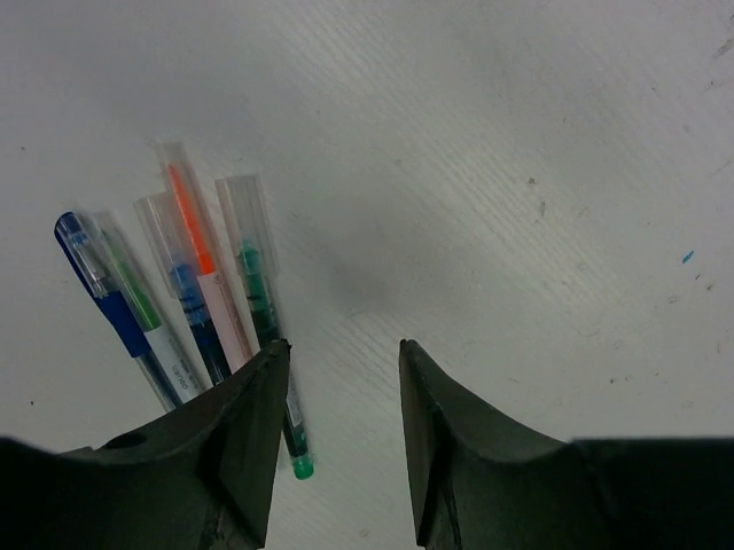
(1) What distance is the spot at pixel (367,80) from the camera at?
Solution: ~0.173 m.
(2) Give me the depth of the spot at pixel (422,164).
Solution: ~0.181 m.
(3) What distance separates the spot at pixel (367,80) from the spot at pixel (325,33)?
Solution: ~0.023 m.
(4) The spot at pixel (232,55) is how far from the camera?
Solution: ~0.170 m.
(5) What depth would a depth sensor at the camera report for the spot at pixel (484,389)?
Solution: ~0.207 m.
